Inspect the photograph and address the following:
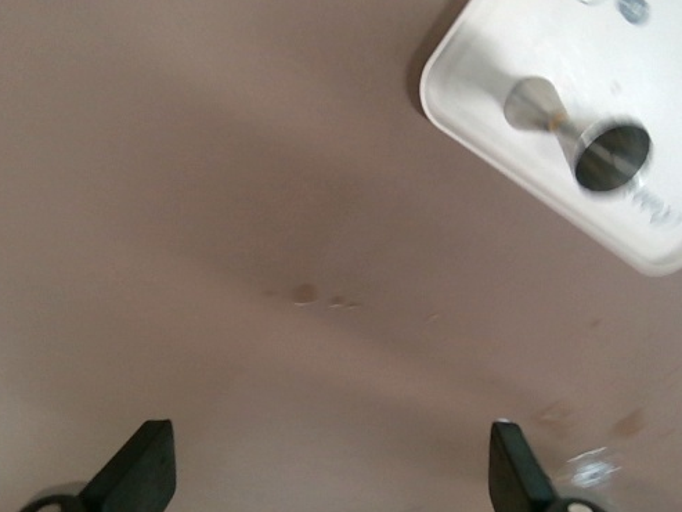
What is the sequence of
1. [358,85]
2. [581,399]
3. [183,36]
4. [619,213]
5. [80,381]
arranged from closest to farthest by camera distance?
[183,36] → [358,85] → [619,213] → [80,381] → [581,399]

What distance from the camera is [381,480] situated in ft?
1.965

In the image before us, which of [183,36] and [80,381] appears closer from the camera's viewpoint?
[183,36]

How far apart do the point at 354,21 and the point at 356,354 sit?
0.287 m

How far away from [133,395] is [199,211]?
201mm

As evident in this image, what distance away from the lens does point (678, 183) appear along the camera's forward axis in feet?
1.431

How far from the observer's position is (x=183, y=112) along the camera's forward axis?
369mm

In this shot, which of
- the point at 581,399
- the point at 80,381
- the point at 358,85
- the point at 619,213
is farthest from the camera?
the point at 581,399

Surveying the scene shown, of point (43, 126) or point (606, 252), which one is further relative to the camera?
point (606, 252)

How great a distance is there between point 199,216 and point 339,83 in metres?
0.144

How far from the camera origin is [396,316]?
1.575 feet

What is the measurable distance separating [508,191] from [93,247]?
1.071 ft

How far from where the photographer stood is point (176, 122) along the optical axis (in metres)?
0.373

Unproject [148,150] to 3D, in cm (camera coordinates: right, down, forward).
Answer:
(-13.5, -7.4, 38.1)

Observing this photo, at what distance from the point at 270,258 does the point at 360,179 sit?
9.8cm

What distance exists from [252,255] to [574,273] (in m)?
0.286

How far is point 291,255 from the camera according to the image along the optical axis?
1.432ft

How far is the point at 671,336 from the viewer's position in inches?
20.90

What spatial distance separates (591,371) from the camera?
54.4cm

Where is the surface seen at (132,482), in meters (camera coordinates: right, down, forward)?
(-0.048, 0.052, 0.126)

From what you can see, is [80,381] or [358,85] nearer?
[358,85]

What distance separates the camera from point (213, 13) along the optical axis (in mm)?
339

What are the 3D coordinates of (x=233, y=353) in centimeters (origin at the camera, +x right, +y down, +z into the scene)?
(-9.6, 8.7, 48.3)
